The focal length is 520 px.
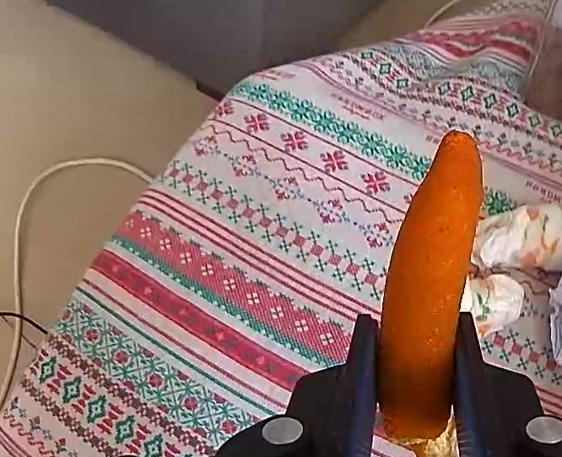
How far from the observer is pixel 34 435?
0.777ft

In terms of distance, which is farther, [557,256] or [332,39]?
[332,39]

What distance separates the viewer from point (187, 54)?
23.94 inches

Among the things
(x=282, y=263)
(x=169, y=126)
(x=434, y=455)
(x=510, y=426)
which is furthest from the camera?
(x=169, y=126)

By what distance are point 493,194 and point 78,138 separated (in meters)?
0.541

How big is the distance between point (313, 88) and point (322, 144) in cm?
4.9

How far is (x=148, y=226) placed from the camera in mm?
293

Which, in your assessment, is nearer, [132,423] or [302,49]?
[132,423]

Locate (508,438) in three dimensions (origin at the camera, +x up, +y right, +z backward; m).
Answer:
(-0.034, 0.035, -0.073)

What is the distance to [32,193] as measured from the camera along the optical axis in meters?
0.609

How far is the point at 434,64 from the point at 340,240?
0.641 ft

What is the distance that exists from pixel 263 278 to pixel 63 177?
1.452 ft

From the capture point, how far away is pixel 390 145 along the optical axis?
0.320 m

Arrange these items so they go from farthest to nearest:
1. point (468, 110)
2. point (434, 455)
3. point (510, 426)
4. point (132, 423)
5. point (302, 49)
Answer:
point (302, 49) → point (468, 110) → point (132, 423) → point (434, 455) → point (510, 426)

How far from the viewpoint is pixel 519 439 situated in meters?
0.071

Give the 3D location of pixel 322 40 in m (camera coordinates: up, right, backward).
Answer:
(0.237, 0.046, -0.628)

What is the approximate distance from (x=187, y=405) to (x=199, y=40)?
1.451ft

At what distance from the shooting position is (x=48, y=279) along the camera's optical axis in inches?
22.04

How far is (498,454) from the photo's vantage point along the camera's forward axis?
0.070 meters

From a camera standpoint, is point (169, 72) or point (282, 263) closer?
point (282, 263)

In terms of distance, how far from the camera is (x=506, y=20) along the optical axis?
39.6 centimetres

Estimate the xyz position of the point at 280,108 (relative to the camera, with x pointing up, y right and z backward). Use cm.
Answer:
(7.7, -0.2, -33.4)

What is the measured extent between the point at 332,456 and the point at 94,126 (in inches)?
25.87
